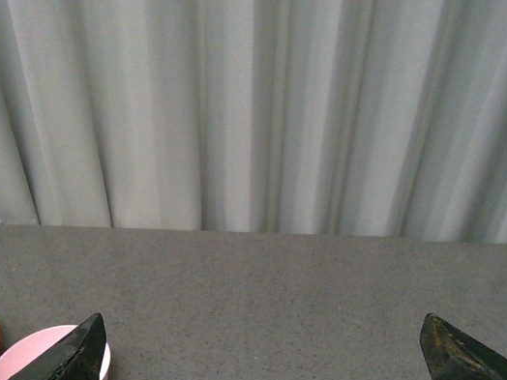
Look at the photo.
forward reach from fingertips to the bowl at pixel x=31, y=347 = 24 cm
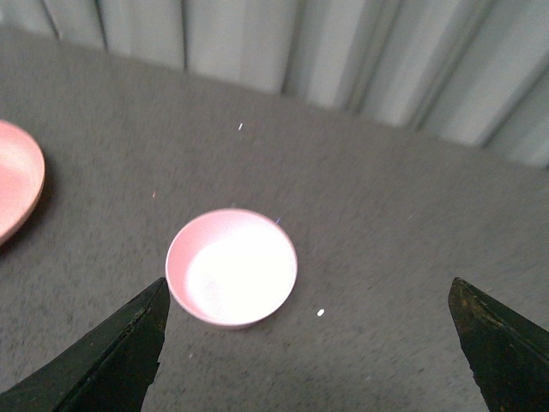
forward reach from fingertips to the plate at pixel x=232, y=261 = 22 cm
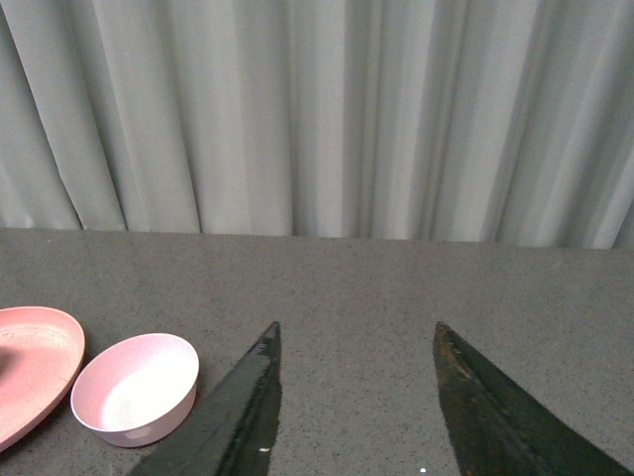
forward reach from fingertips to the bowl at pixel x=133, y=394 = 21 cm
